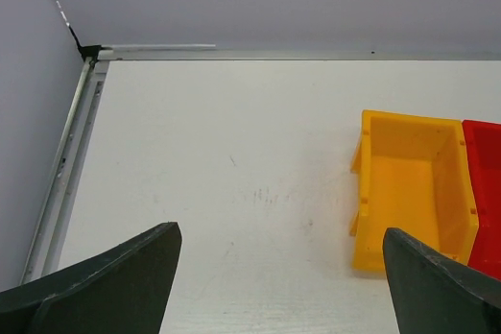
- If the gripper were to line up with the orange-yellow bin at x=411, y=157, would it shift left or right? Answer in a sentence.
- Relative to my fingers, the orange-yellow bin at x=411, y=157 is on my right.
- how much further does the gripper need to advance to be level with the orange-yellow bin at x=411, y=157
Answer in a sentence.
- The gripper's remaining advance to be level with the orange-yellow bin at x=411, y=157 is 26.8 cm.
